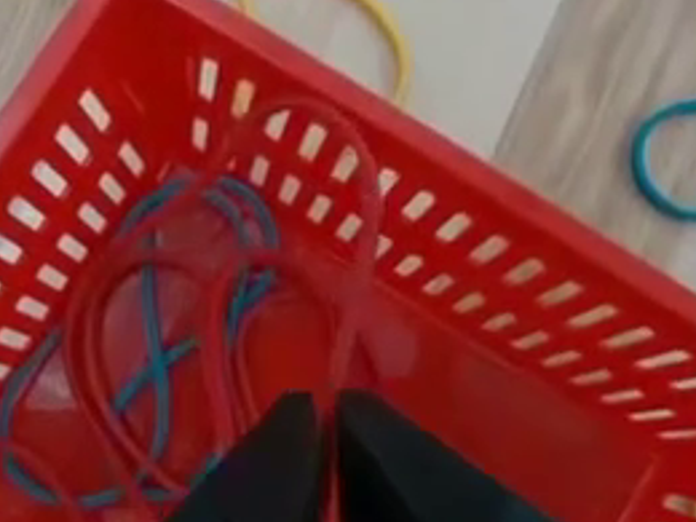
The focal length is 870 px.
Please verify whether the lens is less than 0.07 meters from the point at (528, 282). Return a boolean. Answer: False
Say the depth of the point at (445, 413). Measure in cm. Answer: 18.6
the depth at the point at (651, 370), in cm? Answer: 16.1
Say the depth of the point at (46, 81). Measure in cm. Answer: 12.8
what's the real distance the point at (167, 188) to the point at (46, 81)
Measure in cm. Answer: 5.4
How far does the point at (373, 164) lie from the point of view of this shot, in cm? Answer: 14.4
